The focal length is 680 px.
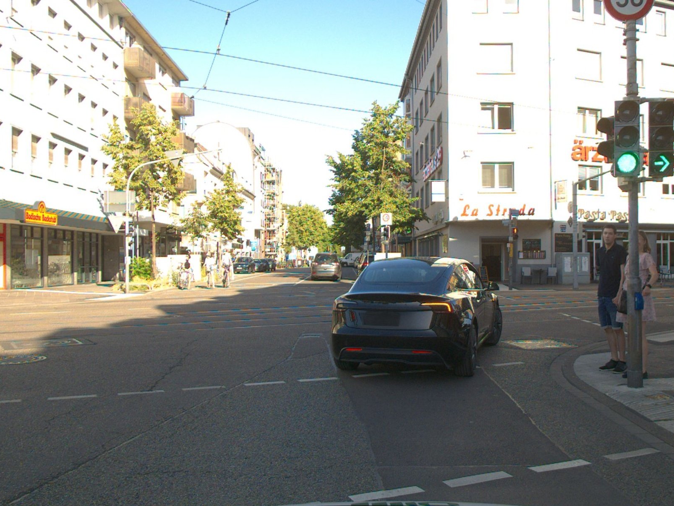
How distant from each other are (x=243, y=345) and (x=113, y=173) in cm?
2586

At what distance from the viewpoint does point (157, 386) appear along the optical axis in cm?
792

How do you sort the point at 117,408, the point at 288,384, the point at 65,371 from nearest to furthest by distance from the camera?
the point at 117,408 → the point at 288,384 → the point at 65,371

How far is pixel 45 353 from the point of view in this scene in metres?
10.1

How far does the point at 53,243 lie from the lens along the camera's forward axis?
1564 inches

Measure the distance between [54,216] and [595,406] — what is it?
89.1 ft

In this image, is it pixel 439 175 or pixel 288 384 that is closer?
pixel 288 384

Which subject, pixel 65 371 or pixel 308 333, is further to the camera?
pixel 308 333

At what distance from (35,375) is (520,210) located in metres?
29.8

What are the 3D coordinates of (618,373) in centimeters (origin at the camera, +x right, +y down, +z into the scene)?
(352, 144, 836)

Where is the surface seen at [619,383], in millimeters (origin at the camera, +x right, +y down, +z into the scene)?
(3257, 1433, 7692)

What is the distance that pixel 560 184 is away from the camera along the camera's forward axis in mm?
36386

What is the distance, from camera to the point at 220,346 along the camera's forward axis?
1078cm

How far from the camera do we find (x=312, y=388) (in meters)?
7.71

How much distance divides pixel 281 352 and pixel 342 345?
251 centimetres

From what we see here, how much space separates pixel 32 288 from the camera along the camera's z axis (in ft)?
102

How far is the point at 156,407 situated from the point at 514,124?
108 ft

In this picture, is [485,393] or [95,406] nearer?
[95,406]

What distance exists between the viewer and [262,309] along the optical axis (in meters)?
18.4

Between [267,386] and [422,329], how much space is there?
1872mm

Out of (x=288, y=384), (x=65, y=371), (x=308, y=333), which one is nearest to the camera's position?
(x=288, y=384)

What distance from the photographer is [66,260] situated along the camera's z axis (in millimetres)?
35379

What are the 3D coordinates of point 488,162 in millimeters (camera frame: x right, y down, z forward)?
(8272, -4675, 36767)
